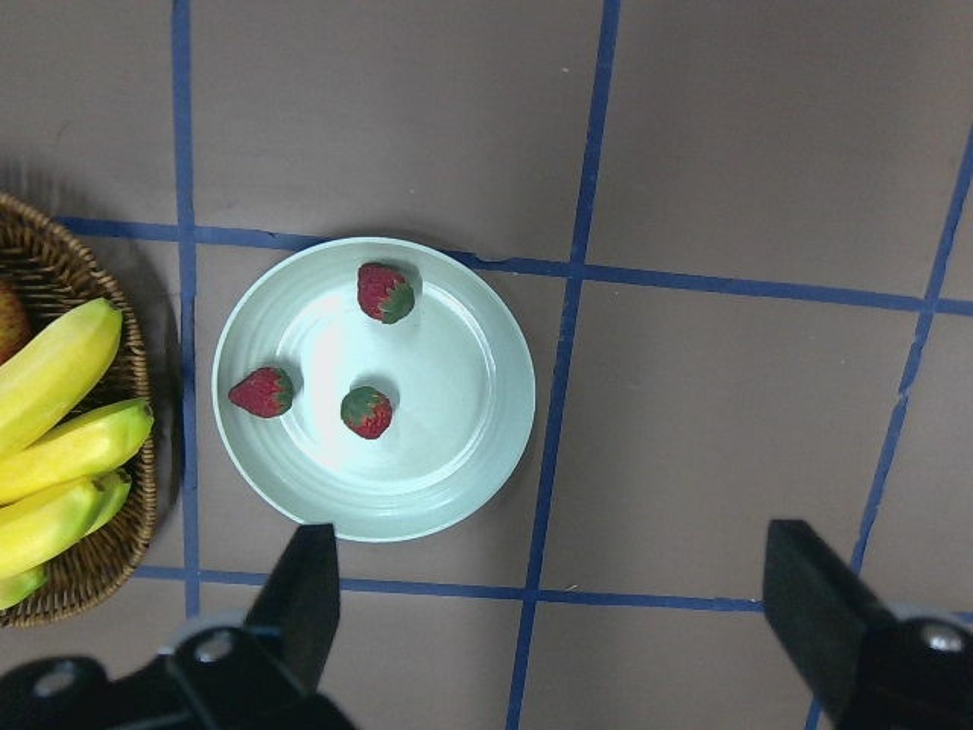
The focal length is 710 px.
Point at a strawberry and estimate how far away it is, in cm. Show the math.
Pixel: (386, 297)
Opposite edges: (386, 266), (386, 323)
Apparent size = 323 - 266 = 57 px
Actual size ≈ 3.3 cm
Depth = focal length * actual size / apparent size = 710 * 3.3 / 57 = 41.1 cm
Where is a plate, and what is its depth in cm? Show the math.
Pixel: (450, 365)
Opposite edges: (212, 389), (534, 389)
Apparent size = 534 - 212 = 322 px
Actual size ≈ 19.5 cm
Depth = focal length * actual size / apparent size = 710 * 19.5 / 322 = 43.0 cm
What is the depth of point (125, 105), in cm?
40.5
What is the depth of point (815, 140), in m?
0.435
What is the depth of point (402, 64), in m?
0.408
